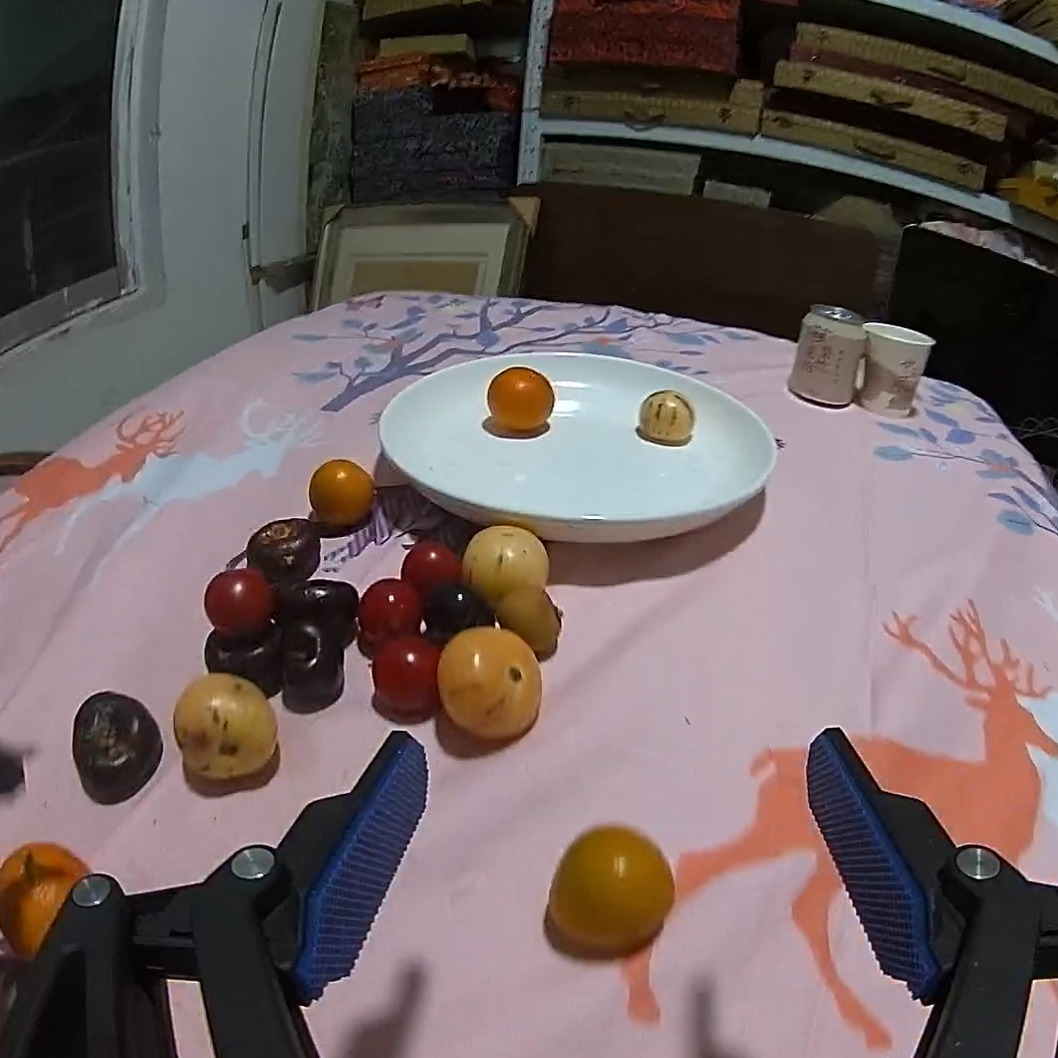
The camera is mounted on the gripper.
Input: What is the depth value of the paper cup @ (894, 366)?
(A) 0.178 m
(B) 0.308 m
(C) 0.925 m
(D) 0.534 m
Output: (D) 0.534 m
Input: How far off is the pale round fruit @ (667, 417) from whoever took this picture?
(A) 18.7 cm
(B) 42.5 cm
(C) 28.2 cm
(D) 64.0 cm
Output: (B) 42.5 cm
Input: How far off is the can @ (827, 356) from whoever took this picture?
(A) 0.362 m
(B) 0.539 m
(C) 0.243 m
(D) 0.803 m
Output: (B) 0.539 m
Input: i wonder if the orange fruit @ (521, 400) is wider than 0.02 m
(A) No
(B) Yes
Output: (B) Yes
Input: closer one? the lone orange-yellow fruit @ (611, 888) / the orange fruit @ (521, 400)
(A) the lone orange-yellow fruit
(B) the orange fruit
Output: (A) the lone orange-yellow fruit
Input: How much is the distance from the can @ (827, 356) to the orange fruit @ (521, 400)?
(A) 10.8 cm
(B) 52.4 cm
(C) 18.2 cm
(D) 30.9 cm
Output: (D) 30.9 cm
